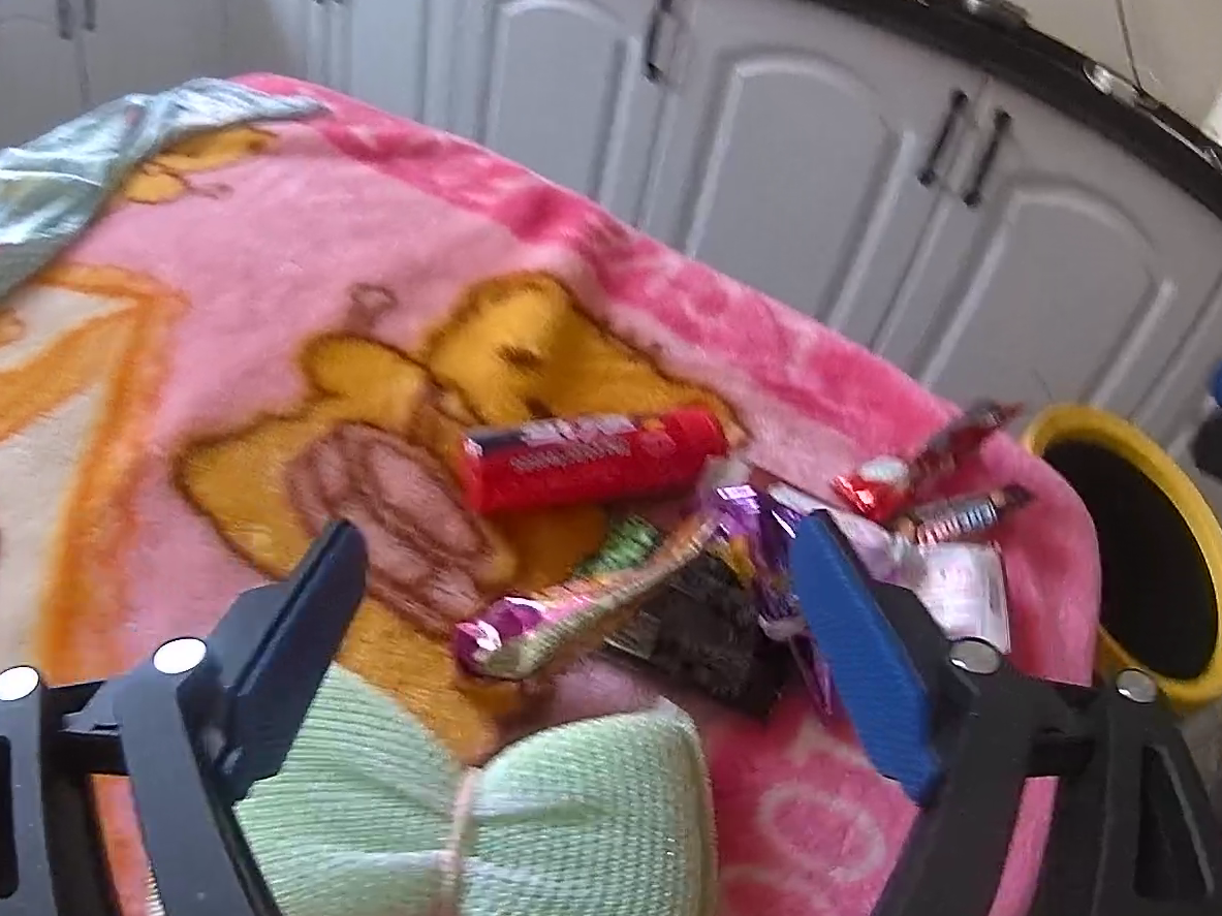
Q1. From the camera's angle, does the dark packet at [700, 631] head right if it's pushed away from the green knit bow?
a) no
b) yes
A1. b) yes

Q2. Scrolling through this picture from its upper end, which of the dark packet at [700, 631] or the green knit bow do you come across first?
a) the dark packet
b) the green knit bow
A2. a) the dark packet

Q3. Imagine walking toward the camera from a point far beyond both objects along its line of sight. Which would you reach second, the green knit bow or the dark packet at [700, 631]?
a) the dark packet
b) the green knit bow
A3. b) the green knit bow

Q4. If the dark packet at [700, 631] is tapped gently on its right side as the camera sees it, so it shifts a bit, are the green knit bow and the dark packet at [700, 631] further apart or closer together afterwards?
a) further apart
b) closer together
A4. b) closer together

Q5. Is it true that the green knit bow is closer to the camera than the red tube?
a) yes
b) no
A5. a) yes

